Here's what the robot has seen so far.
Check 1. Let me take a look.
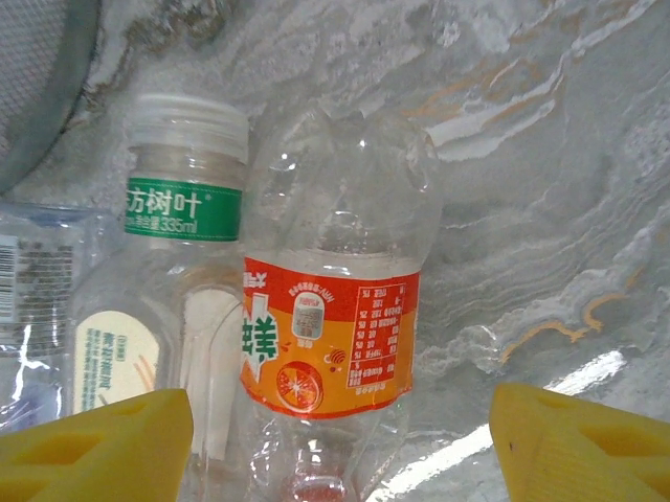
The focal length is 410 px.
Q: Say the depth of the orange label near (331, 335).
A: around 11.2 cm
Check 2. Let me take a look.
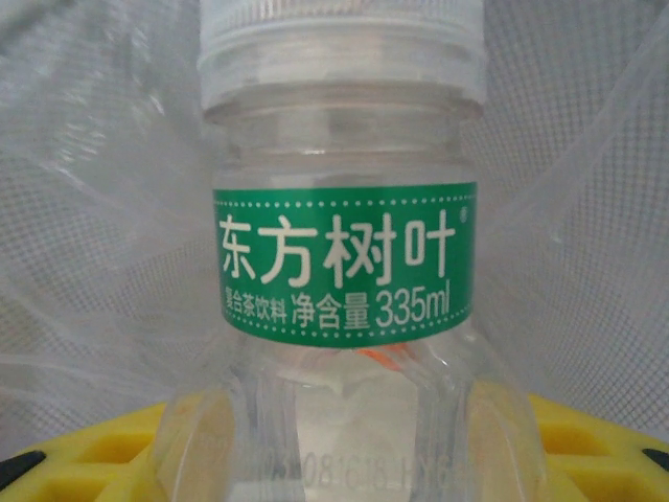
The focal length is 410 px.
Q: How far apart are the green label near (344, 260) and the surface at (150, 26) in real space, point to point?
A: around 10.0 cm
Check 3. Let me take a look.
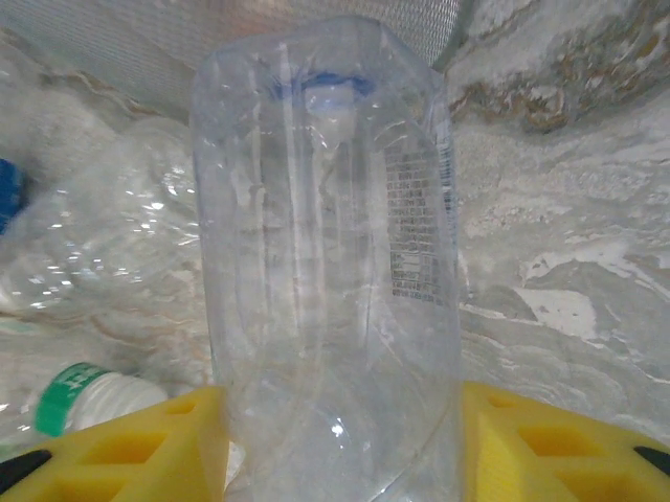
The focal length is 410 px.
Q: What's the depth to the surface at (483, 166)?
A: around 20.2 cm
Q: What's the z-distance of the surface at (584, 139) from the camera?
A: around 19.1 cm
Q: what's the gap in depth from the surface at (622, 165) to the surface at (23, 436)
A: around 6.6 cm
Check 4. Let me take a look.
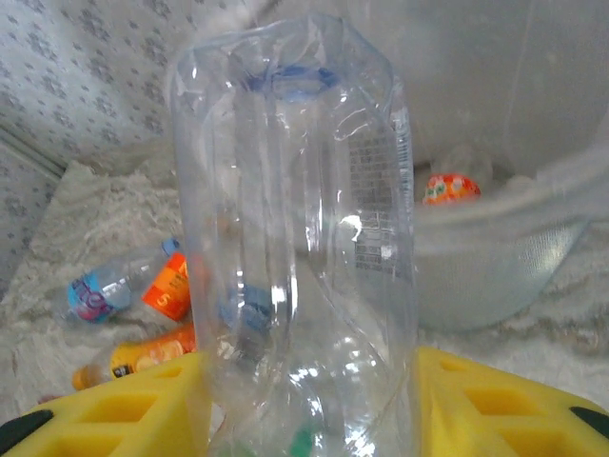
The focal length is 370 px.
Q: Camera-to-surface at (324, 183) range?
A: around 10.8 cm
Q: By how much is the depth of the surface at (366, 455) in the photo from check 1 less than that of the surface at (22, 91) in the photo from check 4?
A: 50.5 cm
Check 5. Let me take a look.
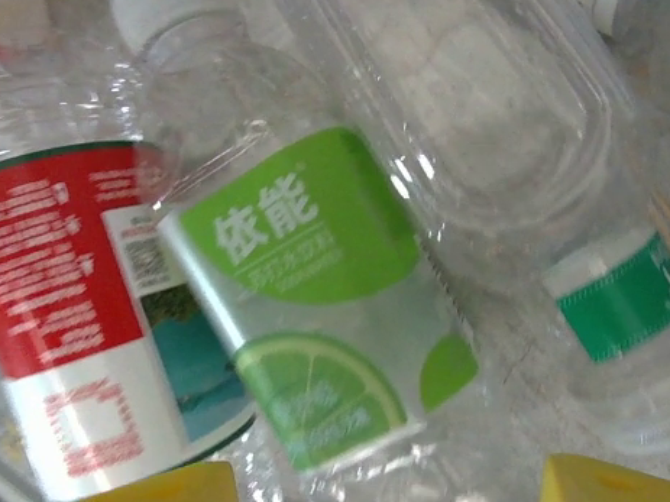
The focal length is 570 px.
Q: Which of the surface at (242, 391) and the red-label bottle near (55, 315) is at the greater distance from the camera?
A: the surface at (242, 391)
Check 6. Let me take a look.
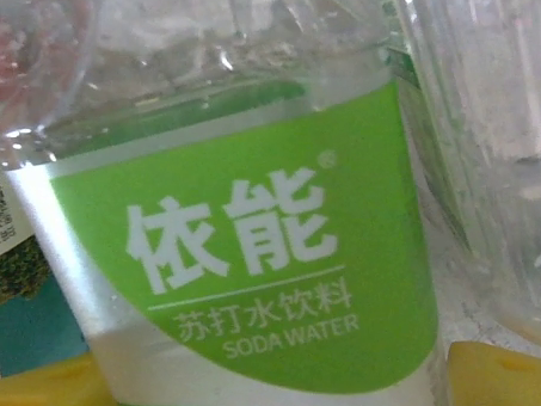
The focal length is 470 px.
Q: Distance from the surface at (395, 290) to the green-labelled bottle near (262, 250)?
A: around 2.0 cm
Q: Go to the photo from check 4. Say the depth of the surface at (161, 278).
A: around 48.0 cm
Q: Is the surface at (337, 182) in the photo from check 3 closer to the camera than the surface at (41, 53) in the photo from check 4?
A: yes
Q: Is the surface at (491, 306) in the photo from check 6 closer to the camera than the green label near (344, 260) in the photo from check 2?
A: no
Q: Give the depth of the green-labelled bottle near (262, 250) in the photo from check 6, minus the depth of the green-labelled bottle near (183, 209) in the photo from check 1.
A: -7.4 cm
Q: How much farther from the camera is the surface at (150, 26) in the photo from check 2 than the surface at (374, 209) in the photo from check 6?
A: 5.7 cm
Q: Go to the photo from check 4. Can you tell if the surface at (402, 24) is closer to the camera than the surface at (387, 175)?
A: no
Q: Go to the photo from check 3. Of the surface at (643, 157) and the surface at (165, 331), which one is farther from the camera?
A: the surface at (165, 331)
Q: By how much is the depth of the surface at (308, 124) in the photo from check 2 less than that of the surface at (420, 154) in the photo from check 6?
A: 3.9 cm
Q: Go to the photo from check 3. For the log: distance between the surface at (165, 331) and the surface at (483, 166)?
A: around 19.6 cm
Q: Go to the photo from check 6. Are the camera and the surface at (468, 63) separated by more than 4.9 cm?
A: yes
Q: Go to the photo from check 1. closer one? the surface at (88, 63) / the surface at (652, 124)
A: the surface at (652, 124)
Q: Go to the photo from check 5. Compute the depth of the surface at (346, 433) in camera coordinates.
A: around 13.6 cm
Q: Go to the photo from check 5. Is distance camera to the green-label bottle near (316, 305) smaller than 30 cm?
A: yes
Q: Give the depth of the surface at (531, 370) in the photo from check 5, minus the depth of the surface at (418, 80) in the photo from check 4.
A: -18.1 cm
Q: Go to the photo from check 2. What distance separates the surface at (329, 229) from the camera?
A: around 6.4 cm
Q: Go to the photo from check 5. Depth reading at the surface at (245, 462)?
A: around 20.8 cm
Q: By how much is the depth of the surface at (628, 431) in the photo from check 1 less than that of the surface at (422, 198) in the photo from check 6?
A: 4.2 cm
